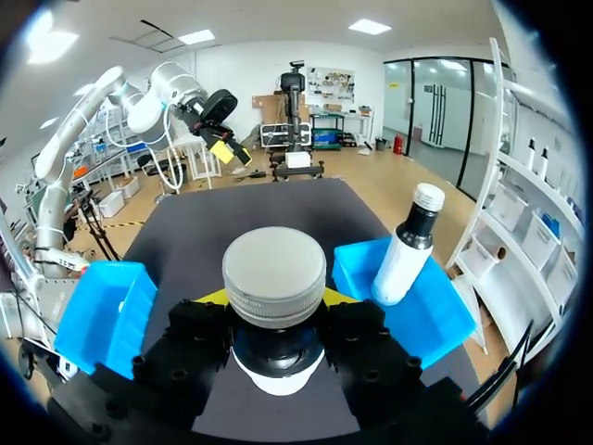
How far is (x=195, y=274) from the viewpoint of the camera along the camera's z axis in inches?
13.79

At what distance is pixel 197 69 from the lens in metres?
2.893

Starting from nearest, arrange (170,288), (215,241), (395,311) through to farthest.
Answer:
(395,311), (170,288), (215,241)

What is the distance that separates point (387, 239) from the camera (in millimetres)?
317

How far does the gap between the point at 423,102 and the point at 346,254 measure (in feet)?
13.456

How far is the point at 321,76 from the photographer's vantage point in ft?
10.979

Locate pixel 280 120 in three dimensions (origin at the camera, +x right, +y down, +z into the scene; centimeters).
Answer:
(-10.1, -185.3, 343.2)

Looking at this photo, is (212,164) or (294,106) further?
(212,164)

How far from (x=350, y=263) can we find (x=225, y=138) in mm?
374

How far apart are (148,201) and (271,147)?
7.671 feet

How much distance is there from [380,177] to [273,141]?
6.281 ft

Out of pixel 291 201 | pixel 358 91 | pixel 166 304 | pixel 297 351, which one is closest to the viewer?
pixel 297 351

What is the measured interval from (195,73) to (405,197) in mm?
4420

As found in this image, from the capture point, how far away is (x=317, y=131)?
3.644 metres

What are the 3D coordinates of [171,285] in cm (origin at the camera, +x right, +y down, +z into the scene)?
(-22.3, 13.4, 32.2)

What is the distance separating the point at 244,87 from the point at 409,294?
424.3cm

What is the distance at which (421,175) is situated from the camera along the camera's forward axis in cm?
268.5

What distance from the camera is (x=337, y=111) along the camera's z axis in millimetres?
3778

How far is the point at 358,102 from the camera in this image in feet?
12.212

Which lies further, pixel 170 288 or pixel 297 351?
pixel 170 288

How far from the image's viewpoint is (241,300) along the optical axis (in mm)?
66

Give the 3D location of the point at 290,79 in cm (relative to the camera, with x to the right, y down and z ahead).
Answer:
(5.9, -165.7, 193.9)

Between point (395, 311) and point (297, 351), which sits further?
point (395, 311)
